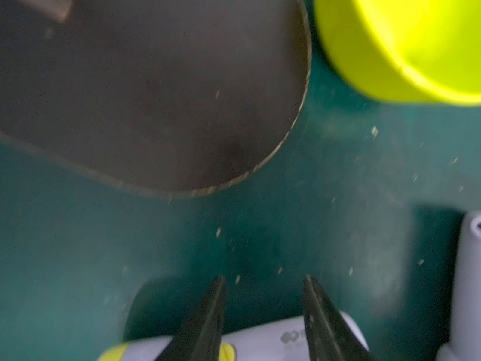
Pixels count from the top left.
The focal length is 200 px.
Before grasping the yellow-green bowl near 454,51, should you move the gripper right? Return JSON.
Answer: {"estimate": true}
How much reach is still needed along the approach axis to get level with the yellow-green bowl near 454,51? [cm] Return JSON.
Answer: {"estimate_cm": 5.9}
